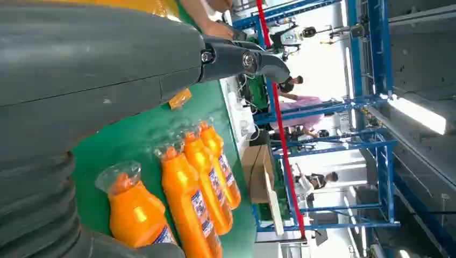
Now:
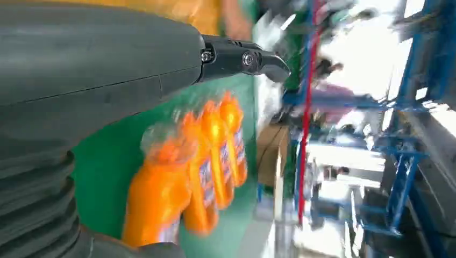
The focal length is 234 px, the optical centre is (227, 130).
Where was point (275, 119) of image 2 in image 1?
[254, 138]
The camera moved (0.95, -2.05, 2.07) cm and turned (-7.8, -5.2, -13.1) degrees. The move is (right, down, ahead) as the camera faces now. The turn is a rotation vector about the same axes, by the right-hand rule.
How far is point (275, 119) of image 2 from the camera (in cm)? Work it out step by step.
In image 1: (254, 138)
Lens distortion: small
Without the rotation = (254, 138) rotated by (7.8, 5.2, 13.1) degrees = (277, 115)
Parallax in y = 115 - 119 = -4 px, too small to triangulate
Depth: about 124.0 cm
